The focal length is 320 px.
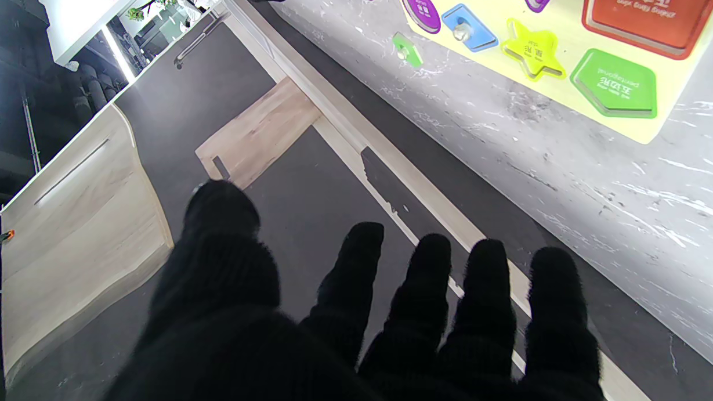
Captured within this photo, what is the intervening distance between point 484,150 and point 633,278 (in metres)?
0.231

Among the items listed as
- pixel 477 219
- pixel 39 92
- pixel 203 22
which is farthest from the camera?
pixel 39 92

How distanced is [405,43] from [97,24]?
7.189 ft

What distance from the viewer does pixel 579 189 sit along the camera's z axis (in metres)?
0.304

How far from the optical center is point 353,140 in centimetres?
67.7

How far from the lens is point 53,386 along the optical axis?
799 millimetres

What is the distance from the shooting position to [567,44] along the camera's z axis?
0.577 feet

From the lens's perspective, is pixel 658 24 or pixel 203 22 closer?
pixel 658 24

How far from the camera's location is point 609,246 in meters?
0.347

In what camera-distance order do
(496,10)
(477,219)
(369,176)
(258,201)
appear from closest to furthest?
(496,10)
(477,219)
(369,176)
(258,201)

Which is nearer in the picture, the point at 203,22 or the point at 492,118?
the point at 492,118

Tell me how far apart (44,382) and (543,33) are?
1.237 meters

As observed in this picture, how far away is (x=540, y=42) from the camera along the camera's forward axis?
0.190m

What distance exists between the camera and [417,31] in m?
0.310

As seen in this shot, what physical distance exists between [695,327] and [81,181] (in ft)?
4.581

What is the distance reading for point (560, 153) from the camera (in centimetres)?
28.0

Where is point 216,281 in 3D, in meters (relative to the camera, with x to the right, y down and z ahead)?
(-0.027, 0.016, 0.062)

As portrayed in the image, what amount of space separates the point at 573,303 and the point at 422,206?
0.477m

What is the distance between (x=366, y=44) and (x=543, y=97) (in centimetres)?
32.1

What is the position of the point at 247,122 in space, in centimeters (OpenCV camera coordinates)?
(-27.6, -19.8, 80.6)

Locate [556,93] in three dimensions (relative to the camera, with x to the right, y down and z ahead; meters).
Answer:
(0.139, -0.074, 0.214)

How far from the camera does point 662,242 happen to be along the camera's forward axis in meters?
0.256

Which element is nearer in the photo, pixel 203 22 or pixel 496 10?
pixel 496 10
